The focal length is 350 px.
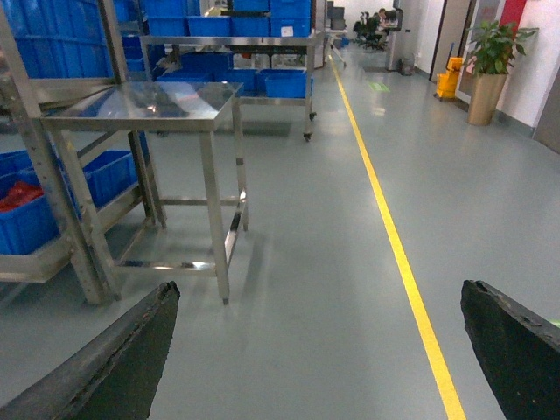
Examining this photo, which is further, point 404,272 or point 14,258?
point 404,272

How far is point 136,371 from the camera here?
77mm

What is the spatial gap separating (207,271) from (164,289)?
1.367 metres

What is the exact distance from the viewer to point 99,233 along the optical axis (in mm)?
1349

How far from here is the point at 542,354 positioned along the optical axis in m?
0.074

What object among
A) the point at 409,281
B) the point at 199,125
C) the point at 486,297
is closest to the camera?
the point at 486,297

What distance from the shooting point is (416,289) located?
158.6 centimetres

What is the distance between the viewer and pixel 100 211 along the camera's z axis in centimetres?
157.1

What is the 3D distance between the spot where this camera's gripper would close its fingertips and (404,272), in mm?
1698

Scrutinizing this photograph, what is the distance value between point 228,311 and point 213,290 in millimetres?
154

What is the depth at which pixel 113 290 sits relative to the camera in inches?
58.35

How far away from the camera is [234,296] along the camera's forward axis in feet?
5.064

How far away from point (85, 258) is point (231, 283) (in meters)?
0.599

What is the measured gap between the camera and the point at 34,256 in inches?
46.35

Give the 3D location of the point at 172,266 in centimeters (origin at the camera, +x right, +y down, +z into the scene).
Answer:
(-45.4, 20.0, 141.5)

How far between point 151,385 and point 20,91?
4.129ft

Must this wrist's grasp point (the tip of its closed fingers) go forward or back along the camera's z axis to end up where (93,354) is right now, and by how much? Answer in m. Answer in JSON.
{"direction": "back", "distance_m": 0.031}

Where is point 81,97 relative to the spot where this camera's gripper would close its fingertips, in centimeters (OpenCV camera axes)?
(-77.8, -47.1, 122.3)

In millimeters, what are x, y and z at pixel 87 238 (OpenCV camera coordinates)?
(-774, 85, 1375)

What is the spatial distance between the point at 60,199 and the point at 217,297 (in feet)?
2.326

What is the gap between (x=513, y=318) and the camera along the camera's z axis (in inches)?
3.28

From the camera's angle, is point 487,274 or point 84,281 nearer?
point 84,281

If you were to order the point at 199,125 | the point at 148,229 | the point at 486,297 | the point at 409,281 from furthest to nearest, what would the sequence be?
the point at 148,229 → the point at 409,281 → the point at 199,125 → the point at 486,297

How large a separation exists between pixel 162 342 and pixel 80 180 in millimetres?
1330

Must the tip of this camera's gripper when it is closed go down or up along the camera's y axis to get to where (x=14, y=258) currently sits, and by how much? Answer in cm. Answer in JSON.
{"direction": "down", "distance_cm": 11.8}

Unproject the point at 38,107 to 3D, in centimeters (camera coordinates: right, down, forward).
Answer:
(-76.6, -34.0, 109.1)

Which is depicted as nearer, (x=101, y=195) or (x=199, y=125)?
(x=199, y=125)
